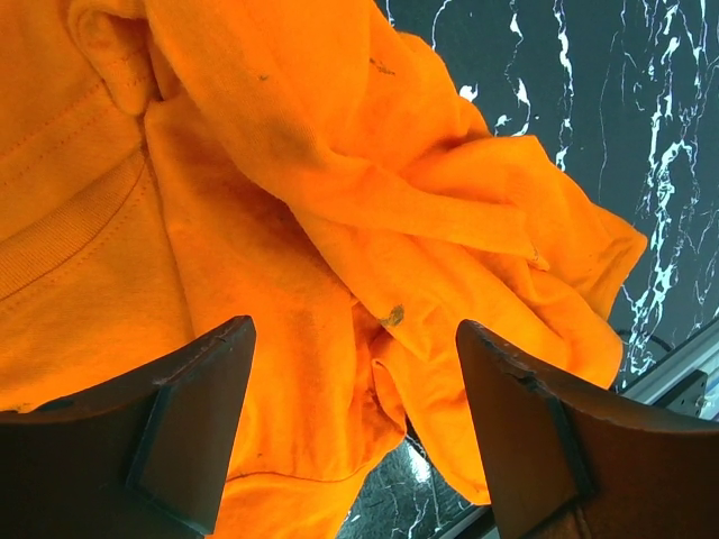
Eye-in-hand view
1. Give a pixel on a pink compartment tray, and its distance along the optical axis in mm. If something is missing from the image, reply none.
none
2. Depth-wise, which is further back, the surface at (374, 339) or the orange shirt located at (337, 225)? If something is missing from the image, reply none.
surface at (374, 339)
